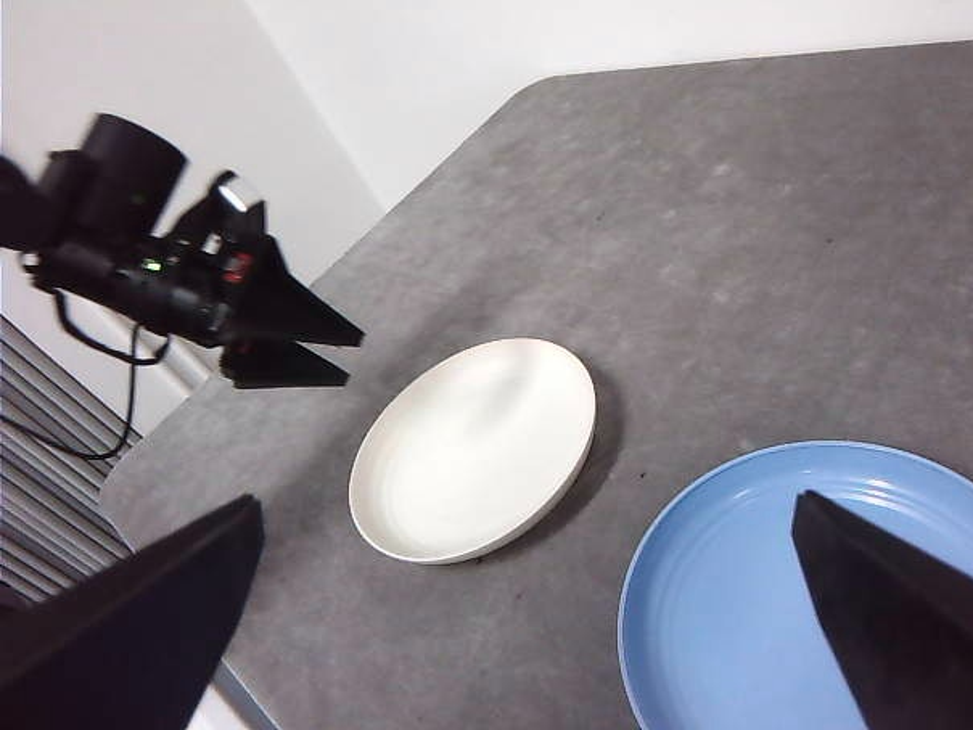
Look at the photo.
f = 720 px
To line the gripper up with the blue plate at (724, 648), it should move 3.9 in to the right and 8.2 in down.
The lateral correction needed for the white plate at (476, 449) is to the left.
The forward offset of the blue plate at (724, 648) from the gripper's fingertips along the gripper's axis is 7.2 in.
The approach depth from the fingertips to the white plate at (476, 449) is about 15.0 in.
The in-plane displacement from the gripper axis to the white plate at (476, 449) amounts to 1.5 in to the left and 8.1 in down.
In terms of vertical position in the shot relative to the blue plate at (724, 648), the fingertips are further up.
